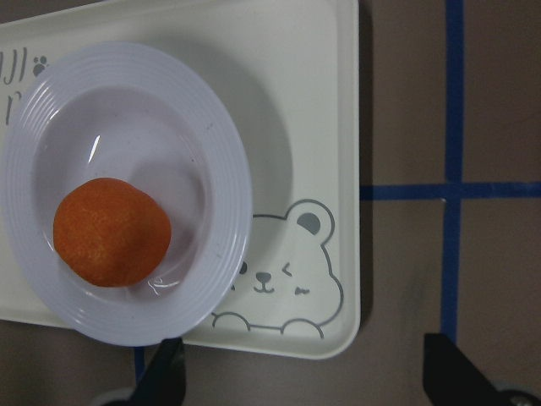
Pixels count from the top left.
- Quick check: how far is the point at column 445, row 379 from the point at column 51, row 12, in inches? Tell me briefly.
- Roughly 15.1in in a straight line.
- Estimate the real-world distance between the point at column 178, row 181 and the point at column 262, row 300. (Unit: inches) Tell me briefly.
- About 4.3in apart.
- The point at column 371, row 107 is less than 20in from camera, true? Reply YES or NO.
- YES.
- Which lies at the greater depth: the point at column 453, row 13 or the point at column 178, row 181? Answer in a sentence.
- That's the point at column 178, row 181.
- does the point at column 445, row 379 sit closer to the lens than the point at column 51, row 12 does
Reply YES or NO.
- YES.
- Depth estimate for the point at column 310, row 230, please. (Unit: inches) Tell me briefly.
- About 10.8in.
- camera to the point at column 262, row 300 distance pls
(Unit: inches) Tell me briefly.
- Around 11.5in.
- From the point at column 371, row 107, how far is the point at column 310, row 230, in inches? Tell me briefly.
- Best guess: 3.6in.
